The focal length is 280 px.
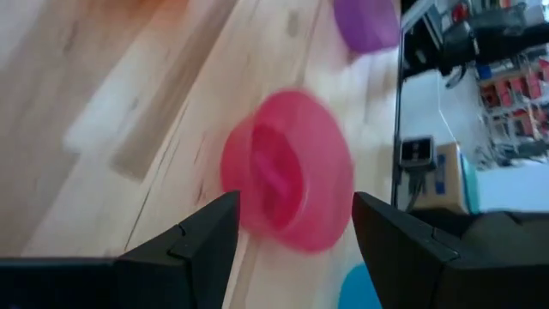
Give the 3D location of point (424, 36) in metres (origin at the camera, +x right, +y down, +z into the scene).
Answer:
(0.376, -0.306, 0.700)

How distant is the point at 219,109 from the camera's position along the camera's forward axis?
208 mm

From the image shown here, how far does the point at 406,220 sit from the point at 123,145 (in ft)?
0.485

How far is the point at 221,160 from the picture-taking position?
0.202 meters

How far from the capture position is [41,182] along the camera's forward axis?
0.420 feet

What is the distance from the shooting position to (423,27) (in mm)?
681

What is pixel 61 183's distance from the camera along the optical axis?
0.133m

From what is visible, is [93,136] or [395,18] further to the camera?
[395,18]

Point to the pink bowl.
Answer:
[287,179]

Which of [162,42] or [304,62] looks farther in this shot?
[304,62]

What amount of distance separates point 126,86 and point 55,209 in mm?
76

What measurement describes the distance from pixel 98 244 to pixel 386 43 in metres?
0.393

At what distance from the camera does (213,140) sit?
0.199m

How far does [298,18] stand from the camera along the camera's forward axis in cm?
30.8

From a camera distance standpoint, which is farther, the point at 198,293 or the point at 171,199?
the point at 171,199

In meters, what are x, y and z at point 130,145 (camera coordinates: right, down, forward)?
(-0.084, -0.007, 0.159)

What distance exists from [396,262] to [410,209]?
15.13 inches

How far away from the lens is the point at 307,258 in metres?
0.247
